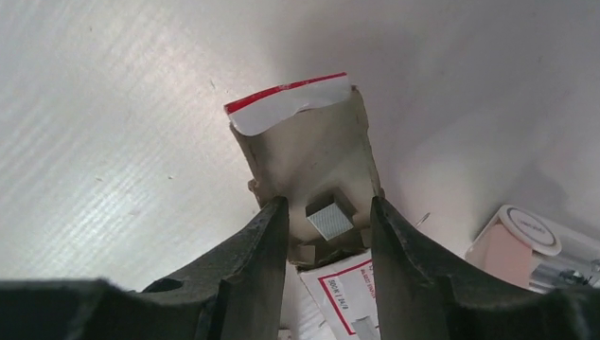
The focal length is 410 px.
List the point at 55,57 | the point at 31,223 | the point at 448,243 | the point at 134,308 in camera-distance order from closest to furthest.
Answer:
the point at 134,308, the point at 55,57, the point at 448,243, the point at 31,223

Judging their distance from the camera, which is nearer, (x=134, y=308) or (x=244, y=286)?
(x=134, y=308)

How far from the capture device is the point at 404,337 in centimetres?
7.8

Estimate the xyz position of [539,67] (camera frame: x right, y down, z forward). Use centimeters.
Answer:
(8.3, -3.5, 13.2)

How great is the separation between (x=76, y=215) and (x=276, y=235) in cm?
11.9

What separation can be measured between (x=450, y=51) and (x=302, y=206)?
0.247 ft

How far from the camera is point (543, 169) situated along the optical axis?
5.93 inches

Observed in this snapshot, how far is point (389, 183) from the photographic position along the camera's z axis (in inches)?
6.39

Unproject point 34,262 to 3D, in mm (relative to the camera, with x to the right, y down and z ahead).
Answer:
(-128, 45, 209)

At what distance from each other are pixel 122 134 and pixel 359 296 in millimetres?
113

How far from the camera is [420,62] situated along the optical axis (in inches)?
5.38

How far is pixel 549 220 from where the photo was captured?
162 mm

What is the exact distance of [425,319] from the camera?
62 millimetres

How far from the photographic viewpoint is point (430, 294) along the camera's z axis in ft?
0.215

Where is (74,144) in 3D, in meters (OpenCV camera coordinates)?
(-0.091, -0.010, 0.171)

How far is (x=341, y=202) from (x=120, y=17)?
0.100m

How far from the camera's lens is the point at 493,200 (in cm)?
16.1

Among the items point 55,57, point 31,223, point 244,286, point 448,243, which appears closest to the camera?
point 244,286

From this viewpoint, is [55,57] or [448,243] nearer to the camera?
[55,57]

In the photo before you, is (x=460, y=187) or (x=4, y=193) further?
(x=4, y=193)

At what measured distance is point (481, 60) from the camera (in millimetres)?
133

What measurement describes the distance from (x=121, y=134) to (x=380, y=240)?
0.113 meters
